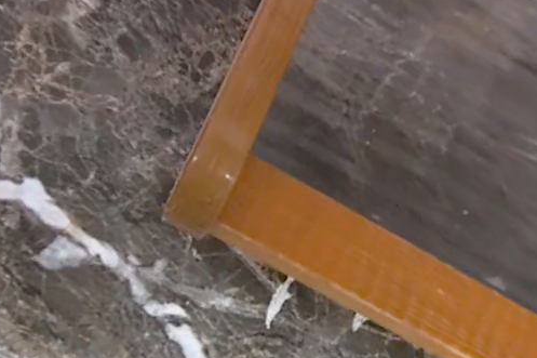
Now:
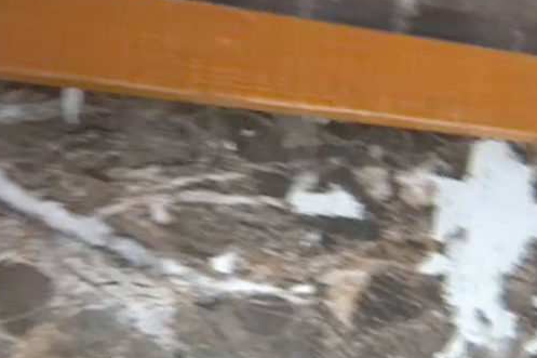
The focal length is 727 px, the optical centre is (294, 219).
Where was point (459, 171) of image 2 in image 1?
out of view
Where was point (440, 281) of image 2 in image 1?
out of view
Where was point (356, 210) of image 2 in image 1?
out of view
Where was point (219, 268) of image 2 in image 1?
out of view
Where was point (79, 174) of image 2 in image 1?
out of view
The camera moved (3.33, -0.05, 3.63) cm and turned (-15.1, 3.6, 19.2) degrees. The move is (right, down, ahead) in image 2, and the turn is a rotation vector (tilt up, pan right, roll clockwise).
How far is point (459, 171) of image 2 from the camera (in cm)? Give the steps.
In image 1: out of view, so can't triangulate
Depth: about 20.7 cm
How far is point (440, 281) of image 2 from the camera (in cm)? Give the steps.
In image 1: out of view, so can't triangulate
Depth: about 20.7 cm
